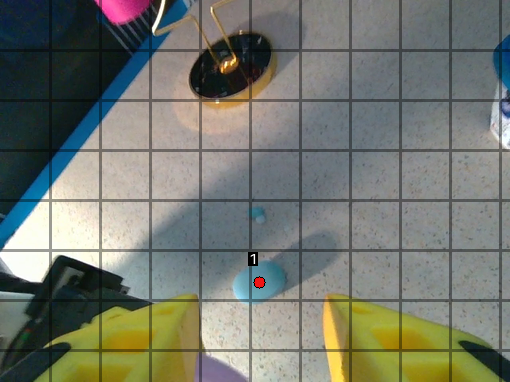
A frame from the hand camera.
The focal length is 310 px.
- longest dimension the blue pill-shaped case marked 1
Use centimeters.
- 6.2 centimeters
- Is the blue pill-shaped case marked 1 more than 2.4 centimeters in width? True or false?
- true
